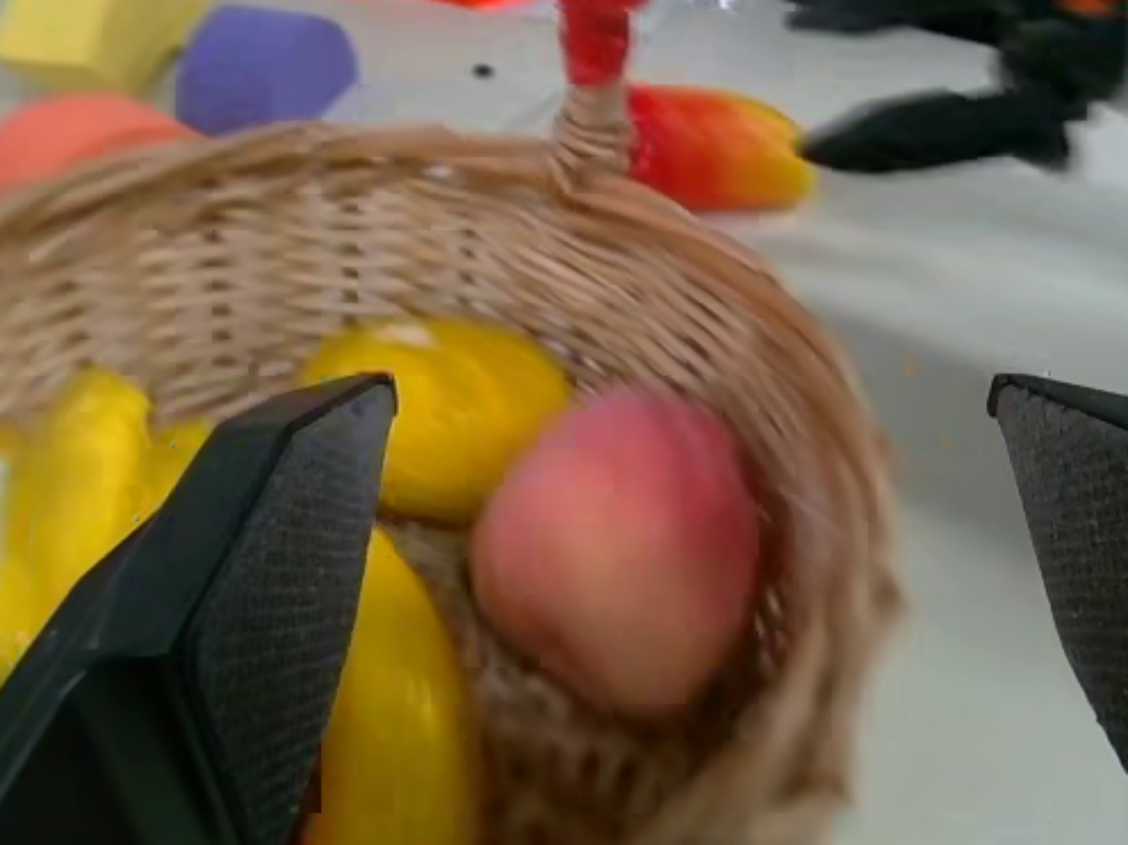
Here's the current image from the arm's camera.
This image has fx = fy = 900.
Operator: how wide would u say the peach @ column 616, row 545 is
Robot: About 59 mm.
Operator: Seen from the camera, which is farther off, the peach @ column 616, row 545 or the basket @ column 194, row 269?
Robot: The basket.
